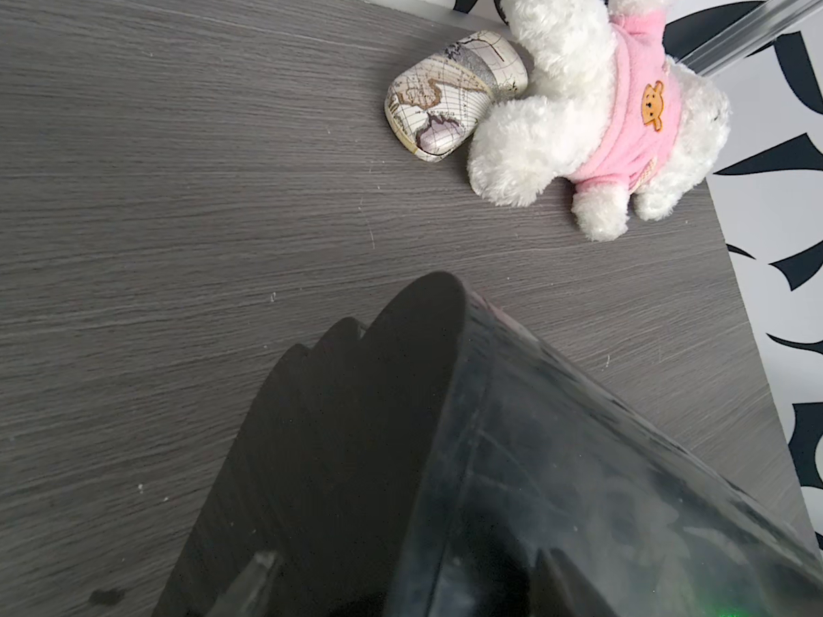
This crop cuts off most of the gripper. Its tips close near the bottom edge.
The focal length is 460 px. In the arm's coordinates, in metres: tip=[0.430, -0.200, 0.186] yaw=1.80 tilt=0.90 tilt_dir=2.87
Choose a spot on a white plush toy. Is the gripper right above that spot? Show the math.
White plush toy: at (622, 124)
Spot straight below the gripper: (401, 579)
Error right in the picture: about 0.281 m
Error up in the picture: about 0.283 m
Picture right, in the arm's axes = (cos(yaw), sin(yaw)) = (cos(1.80), sin(1.80)) = (-0.227, 0.974)
Picture up, in the arm's axes = (-sin(yaw), cos(yaw)) = (-0.974, -0.227)
Move = error right * picture right + error up * picture up = 0.281 * (-0.227, 0.974) + 0.283 * (-0.974, -0.227) = (-0.339, 0.209) m
New position = tip + move = (0.430, -0.200) + (-0.339, 0.209) = (0.091, 0.009) m
Distance to move = sqrt((-0.339)^2 + 0.209^2) = 0.398 m
Lined up (within 0.02 m)? 0.398 >= 0.02, so no
